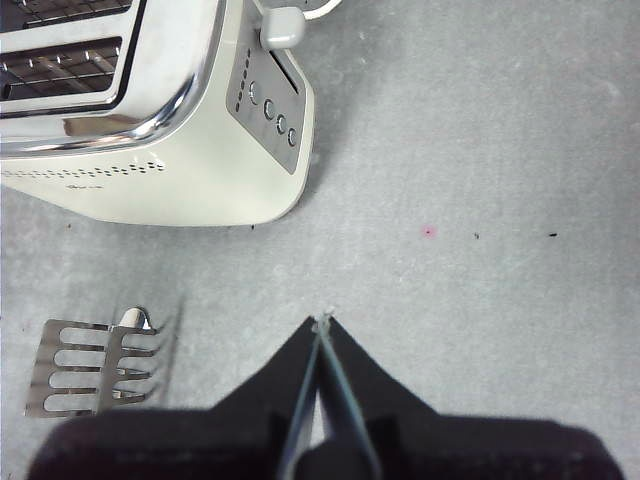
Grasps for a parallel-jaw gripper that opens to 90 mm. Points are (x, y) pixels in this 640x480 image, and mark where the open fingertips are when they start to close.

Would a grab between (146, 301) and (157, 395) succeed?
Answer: No

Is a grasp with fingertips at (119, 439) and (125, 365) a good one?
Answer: No

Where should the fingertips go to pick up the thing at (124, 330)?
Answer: [[124, 416], [132, 317]]

